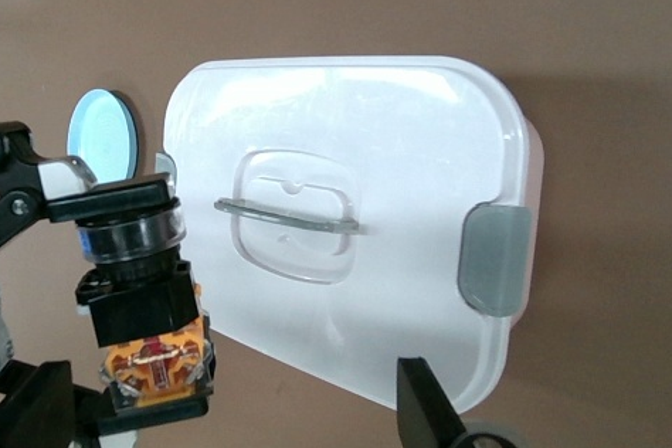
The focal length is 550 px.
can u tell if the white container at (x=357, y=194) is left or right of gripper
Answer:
right
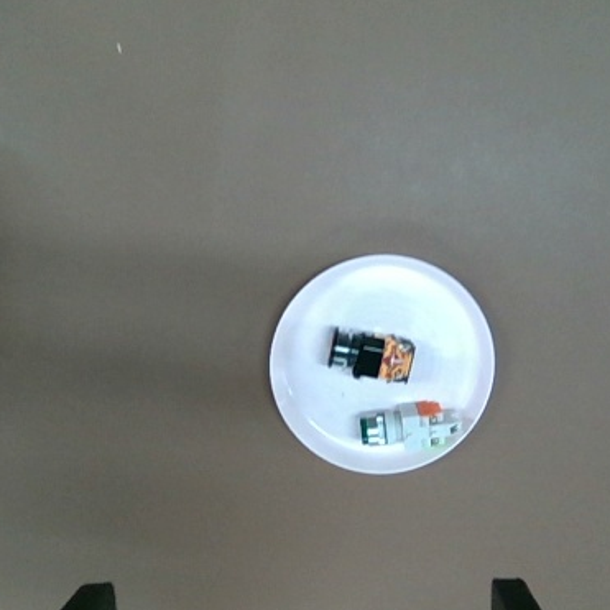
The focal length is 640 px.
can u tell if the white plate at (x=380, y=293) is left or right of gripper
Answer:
right
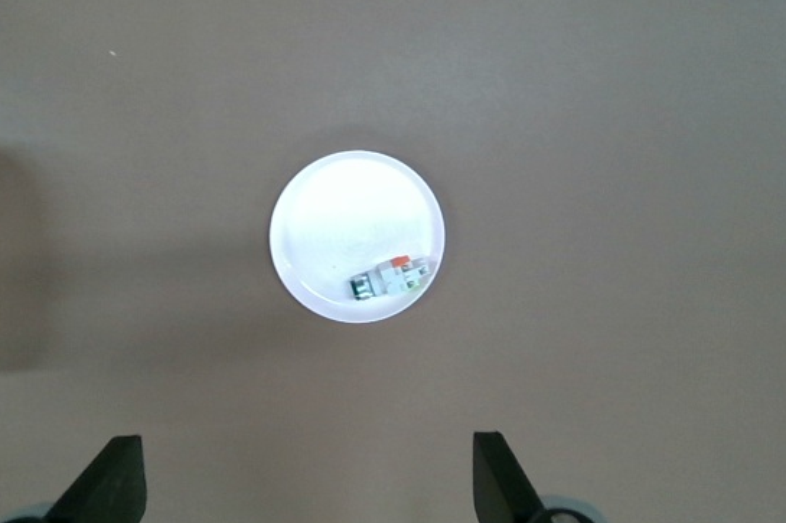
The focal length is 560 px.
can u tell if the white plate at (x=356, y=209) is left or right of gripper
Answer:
right
